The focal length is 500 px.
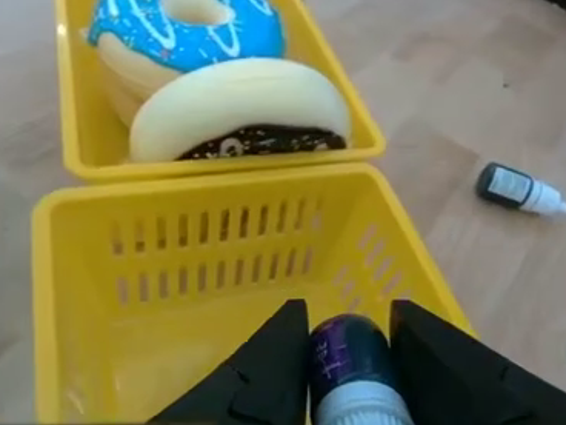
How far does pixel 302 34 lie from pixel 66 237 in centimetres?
14.8

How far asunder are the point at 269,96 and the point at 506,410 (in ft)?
0.40

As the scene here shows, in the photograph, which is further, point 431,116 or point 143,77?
point 431,116

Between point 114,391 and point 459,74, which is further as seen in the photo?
point 459,74

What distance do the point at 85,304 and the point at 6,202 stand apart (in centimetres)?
7.9

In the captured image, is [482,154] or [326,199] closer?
[326,199]

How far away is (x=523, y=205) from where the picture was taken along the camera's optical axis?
0.26 meters

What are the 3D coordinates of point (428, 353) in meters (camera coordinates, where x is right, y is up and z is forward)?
(0.024, -0.023, 0.080)

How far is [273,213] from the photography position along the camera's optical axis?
0.574 ft

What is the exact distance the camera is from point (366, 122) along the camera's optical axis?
0.635 ft

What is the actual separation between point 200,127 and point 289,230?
0.164 ft

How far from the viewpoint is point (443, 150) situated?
288 mm

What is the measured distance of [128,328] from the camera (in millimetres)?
180

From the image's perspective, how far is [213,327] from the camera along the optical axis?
18.7 cm

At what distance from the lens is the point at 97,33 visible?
0.668 ft

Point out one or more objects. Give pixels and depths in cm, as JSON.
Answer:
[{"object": "doughnuts", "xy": [176, 17], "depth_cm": 21.4}, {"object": "small purple-capped bottle", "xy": [351, 384], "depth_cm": 8.0}]

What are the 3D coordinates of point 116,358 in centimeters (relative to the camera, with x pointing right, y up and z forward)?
(-5.8, -5.0, 17.3)

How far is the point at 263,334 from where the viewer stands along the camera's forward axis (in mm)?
86
